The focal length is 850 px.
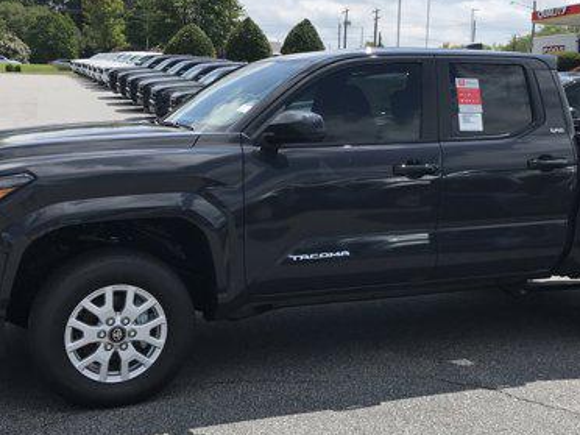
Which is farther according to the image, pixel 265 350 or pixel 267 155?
pixel 265 350

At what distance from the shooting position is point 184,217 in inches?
170

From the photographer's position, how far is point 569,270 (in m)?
5.36

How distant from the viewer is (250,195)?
4.45 meters

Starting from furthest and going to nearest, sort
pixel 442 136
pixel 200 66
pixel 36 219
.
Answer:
pixel 200 66, pixel 442 136, pixel 36 219

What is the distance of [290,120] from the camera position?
4336 mm

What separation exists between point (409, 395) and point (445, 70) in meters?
1.90

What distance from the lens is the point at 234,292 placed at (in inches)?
177

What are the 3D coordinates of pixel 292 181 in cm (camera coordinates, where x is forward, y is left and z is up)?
(452, -1, 19)

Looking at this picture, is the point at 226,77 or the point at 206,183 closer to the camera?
the point at 206,183

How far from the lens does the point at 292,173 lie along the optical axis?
4527 mm

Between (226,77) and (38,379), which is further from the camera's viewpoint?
(226,77)

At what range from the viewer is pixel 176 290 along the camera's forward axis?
4338 millimetres

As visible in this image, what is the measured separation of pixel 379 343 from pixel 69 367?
2.07 m

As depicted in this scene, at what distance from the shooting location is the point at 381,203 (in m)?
4.72

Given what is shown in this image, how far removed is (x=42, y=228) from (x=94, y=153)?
1.51 ft

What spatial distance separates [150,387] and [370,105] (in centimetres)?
196

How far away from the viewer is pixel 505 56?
17.4 ft

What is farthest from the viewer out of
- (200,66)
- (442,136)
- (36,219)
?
(200,66)

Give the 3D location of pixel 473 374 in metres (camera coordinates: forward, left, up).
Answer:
(4.91, -1.05, -0.90)

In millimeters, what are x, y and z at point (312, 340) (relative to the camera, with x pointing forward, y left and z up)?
(5509, -146, -791)

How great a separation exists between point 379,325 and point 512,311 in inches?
43.8

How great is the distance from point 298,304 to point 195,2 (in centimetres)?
6766
